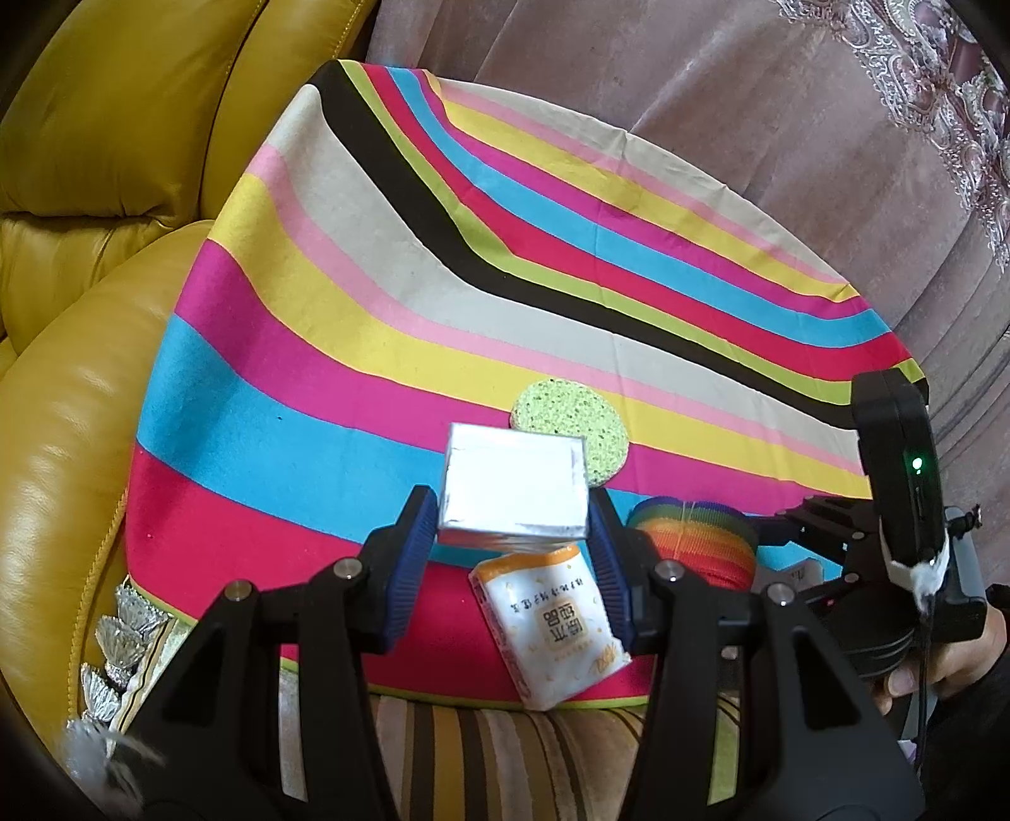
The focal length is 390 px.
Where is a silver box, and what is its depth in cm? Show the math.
Location: (515, 490)
Edge pixels: (443, 483), (587, 501)
Size in the image = √((587 − 443)² + (501 − 483)²) = 145 px
Real size ≈ 4.2 cm
Depth = focal length × real size ÷ size in the image = 390 × 4.2 ÷ 145 = 11.3 cm
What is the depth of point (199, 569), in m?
0.12
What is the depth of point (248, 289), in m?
0.17
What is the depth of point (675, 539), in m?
0.17
